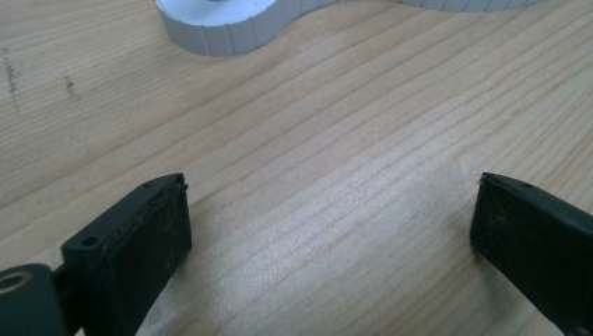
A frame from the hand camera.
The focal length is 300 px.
60 mm — is the surface at <360, 109> closer than that to the camera?
nope
What's the camera depth reading for the surface at <59, 163> in millimeters?
111 mm
Which has the larger depth value, the surface at <493, 74> or the surface at <175, 275>?
the surface at <493, 74>
depth of the surface at <375, 67>
In millimeters, please.
129 mm
Looking at this photo, what's the depth of the surface at <297, 219> in millimeters?
100 mm
depth of the surface at <175, 114>
In millimeters, please.
120 mm
